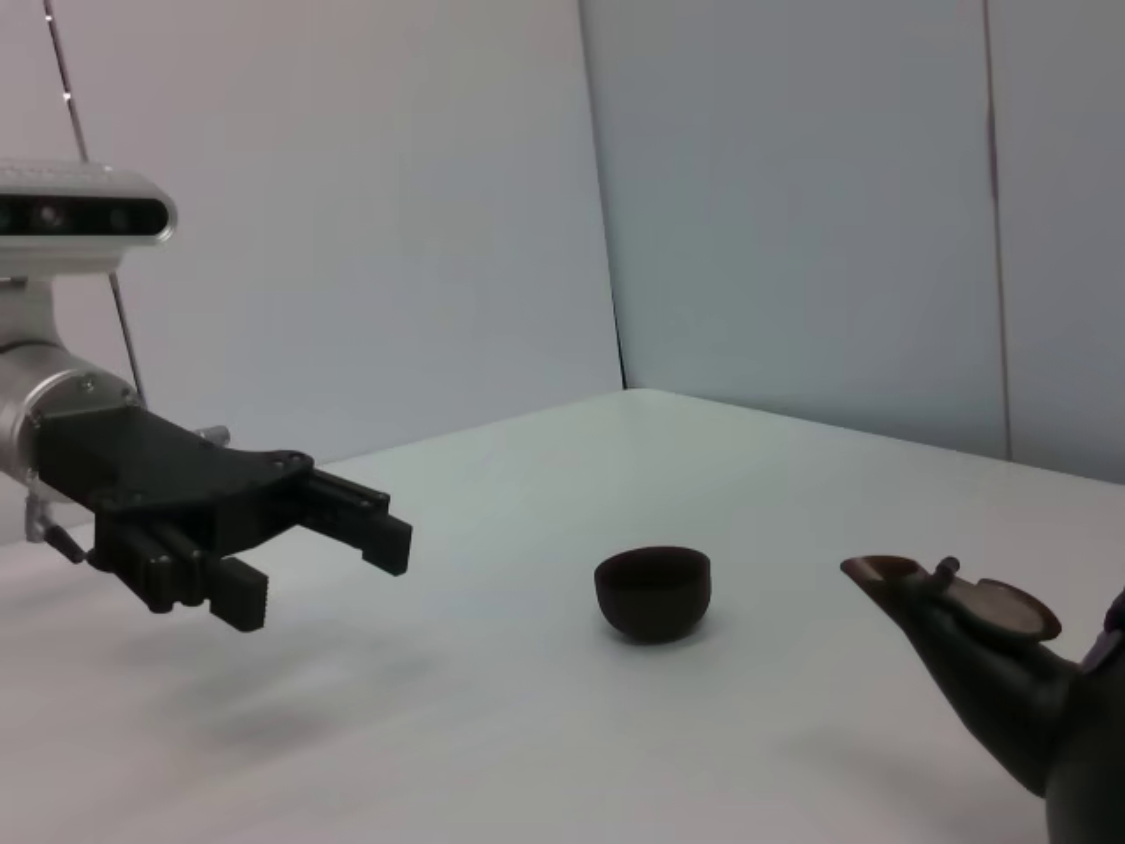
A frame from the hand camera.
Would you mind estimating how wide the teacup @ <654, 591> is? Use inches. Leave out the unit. 1.9
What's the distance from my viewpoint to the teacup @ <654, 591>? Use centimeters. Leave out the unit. 44.7
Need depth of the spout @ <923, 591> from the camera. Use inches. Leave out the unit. 9.9
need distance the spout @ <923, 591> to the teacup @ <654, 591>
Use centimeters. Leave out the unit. 20.3
